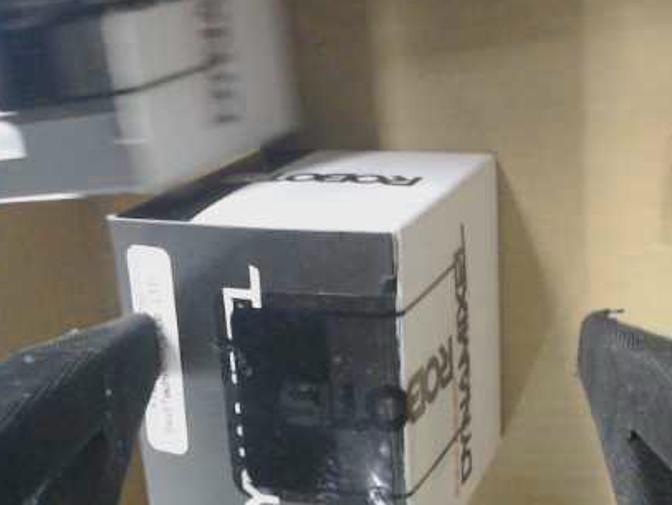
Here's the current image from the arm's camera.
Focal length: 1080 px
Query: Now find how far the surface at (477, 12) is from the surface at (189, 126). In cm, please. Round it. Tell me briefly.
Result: Straight line: 5 cm.
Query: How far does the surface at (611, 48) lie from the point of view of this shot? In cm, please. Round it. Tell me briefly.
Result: About 18 cm from the camera.
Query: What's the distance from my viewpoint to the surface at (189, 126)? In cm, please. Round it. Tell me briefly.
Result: About 18 cm.
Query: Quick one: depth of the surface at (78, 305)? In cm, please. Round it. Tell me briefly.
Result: 23 cm.
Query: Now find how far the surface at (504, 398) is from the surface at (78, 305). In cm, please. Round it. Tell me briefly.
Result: roughly 9 cm
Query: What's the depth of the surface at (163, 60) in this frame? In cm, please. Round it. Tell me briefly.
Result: Its depth is about 17 cm.
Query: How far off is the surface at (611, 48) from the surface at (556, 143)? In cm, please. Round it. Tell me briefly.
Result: It's about 2 cm.
